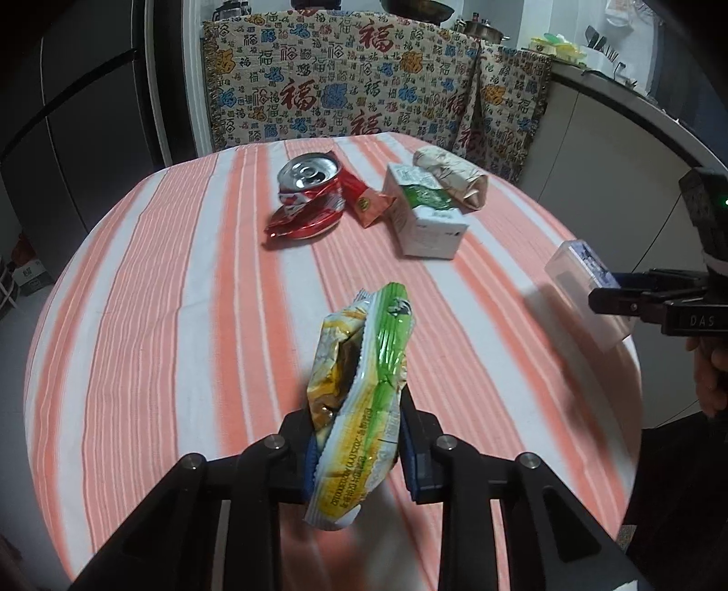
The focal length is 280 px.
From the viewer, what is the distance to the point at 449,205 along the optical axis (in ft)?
0.741

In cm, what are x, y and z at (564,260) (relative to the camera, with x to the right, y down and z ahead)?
(16.1, -4.2, 17.3)

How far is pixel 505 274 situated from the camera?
234 mm

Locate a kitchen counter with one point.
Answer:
(637, 105)

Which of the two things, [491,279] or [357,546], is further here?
[491,279]

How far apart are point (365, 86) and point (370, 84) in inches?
0.80

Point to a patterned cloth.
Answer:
[364,77]

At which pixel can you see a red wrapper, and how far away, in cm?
[364, 200], 24.8 cm

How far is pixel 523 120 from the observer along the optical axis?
66.4 cm

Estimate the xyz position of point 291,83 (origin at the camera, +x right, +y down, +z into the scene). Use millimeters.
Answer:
(-223, -756, 660)

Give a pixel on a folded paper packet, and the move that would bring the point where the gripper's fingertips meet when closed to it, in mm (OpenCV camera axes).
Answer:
(450,177), offset (97, -180, 130)

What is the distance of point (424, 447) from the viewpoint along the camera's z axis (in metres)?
0.076

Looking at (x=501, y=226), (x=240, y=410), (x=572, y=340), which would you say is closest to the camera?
(x=240, y=410)

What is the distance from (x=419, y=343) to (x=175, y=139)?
98.5 centimetres

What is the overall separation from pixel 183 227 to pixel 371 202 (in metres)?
0.199

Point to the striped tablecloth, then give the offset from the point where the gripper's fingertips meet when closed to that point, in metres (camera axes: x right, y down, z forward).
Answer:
[159,296], offset (-0.166, -0.050, 0.058)

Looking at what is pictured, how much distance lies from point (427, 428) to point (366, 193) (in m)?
0.224

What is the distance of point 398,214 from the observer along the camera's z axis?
242 mm

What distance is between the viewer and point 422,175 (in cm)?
26.3

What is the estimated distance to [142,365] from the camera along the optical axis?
151 mm

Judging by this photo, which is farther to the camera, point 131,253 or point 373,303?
point 131,253

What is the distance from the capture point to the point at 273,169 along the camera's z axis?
32.8cm

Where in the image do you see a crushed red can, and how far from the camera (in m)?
(309,195), 0.206 m
